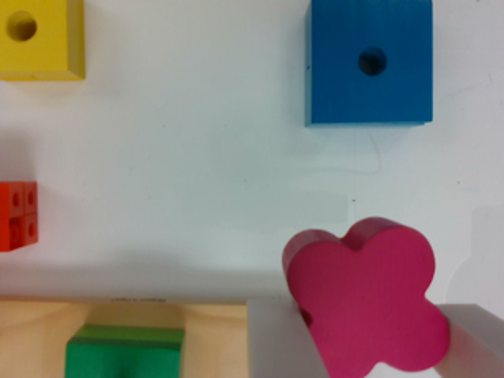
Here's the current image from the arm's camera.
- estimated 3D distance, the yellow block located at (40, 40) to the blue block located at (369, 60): 7.4 inches
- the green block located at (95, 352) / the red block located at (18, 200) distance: 3.8 inches
